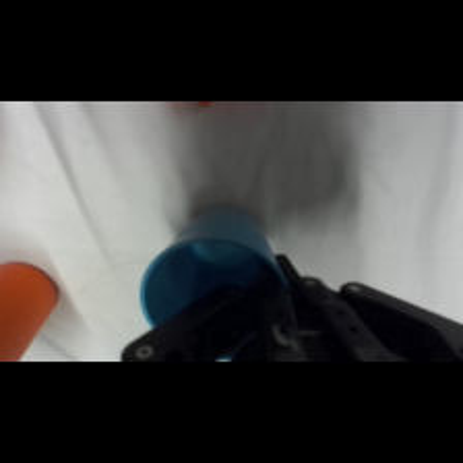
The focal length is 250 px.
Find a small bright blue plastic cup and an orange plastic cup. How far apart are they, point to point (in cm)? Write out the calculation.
Small bright blue plastic cup: pixel (207, 271), depth ≈ 19.5 cm
Orange plastic cup: pixel (23, 309), depth ≈ 18.4 cm
Offset in the image plane ≈ 13.7 cm
Depth offset = 19.5 − 18.4 = 1.1 cm
Total distance = √(offset in the image plane² + depth offset²) = √(13.7² + 1.1²) = 13.7 cm
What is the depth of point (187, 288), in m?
0.17
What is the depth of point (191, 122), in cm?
17.2
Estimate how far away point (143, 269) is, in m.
0.21
